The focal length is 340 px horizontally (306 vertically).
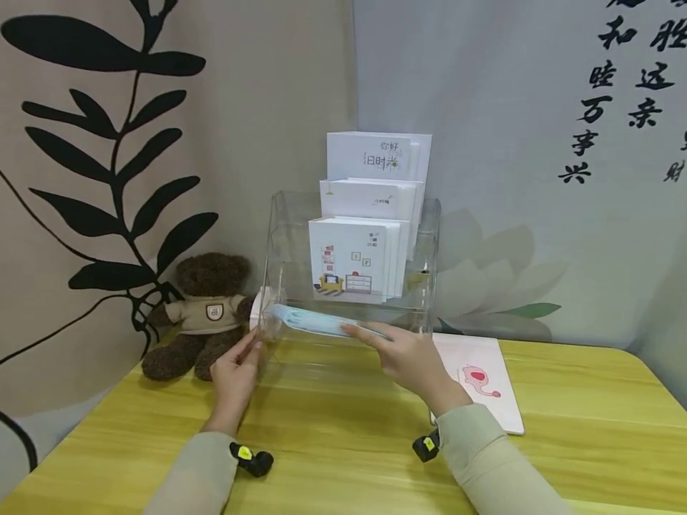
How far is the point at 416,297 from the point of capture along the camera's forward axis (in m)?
0.741

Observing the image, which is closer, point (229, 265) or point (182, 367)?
point (182, 367)

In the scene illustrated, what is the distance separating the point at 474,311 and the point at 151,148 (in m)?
0.710

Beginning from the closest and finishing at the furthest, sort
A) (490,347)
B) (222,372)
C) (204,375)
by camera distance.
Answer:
(222,372) → (204,375) → (490,347)

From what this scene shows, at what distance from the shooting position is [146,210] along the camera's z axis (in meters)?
0.635

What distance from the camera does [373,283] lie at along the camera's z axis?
60.3 cm

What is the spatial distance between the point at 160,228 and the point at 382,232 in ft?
1.377

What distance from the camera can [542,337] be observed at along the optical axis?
0.743 metres

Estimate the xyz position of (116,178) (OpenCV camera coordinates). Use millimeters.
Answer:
(-368, -143, 579)

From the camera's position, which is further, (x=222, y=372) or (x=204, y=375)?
(x=204, y=375)

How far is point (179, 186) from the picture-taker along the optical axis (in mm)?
653

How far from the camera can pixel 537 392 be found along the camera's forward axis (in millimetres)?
581

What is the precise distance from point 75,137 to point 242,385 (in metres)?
0.476

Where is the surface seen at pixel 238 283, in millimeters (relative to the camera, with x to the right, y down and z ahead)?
(-219, 61, 729)

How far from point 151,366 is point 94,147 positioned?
1.312 ft

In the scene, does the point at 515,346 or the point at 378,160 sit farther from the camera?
the point at 515,346

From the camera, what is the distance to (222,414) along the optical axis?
0.500m

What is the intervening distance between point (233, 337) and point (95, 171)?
1.250 feet

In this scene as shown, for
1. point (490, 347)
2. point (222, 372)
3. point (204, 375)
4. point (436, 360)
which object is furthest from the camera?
point (490, 347)

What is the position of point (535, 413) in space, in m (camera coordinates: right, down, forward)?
(0.318, 0.286, 0.550)

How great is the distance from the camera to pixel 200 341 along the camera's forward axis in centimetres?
68.8

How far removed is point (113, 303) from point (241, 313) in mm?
211

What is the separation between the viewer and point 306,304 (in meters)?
0.814
